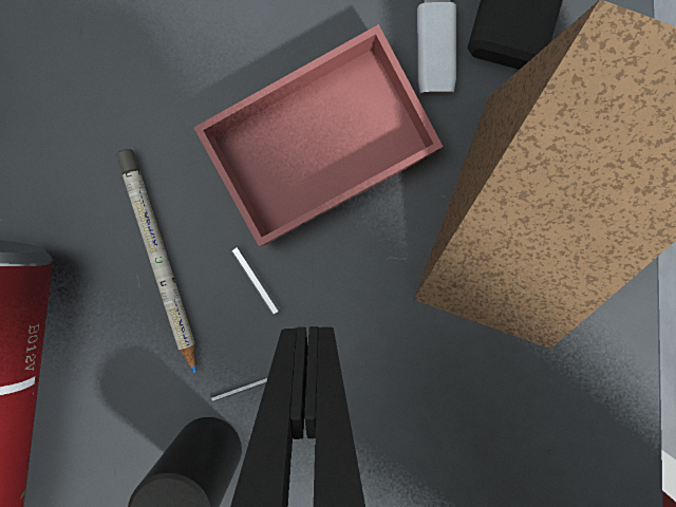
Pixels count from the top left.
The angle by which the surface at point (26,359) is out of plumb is 9 deg.
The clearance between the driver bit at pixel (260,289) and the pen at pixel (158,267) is 0.03 meters.
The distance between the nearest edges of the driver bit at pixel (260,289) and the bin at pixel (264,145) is 0.01 meters.
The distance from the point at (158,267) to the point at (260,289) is 0.05 meters.
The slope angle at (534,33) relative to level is 0 deg.
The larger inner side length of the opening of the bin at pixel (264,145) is 0.08 meters.
